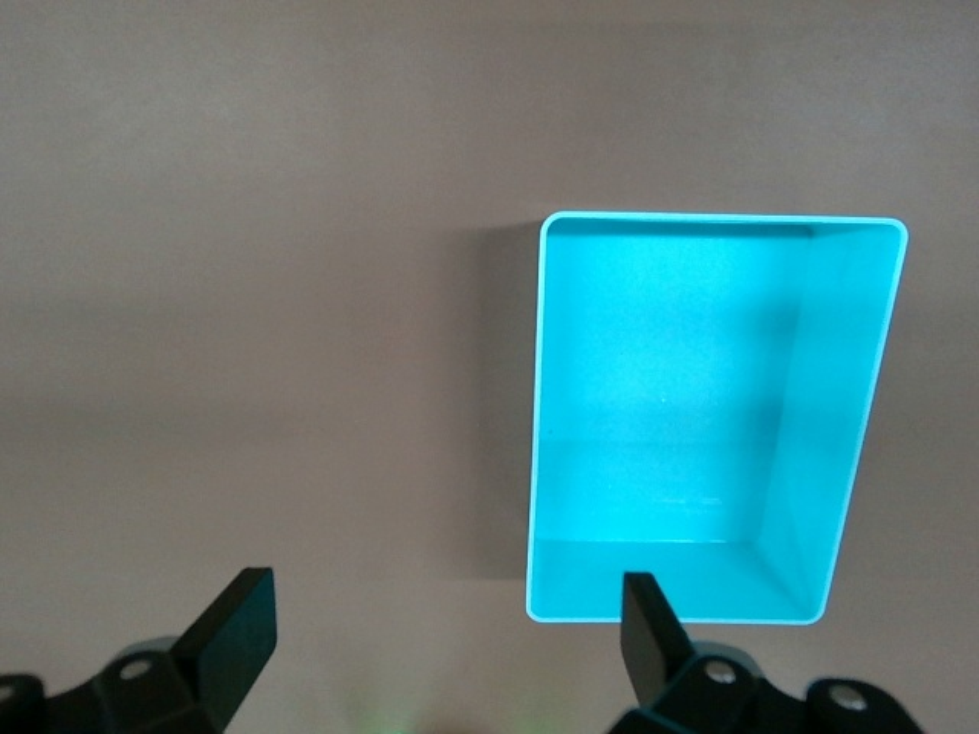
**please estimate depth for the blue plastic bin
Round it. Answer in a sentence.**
The blue plastic bin is at a depth of 20 inches.

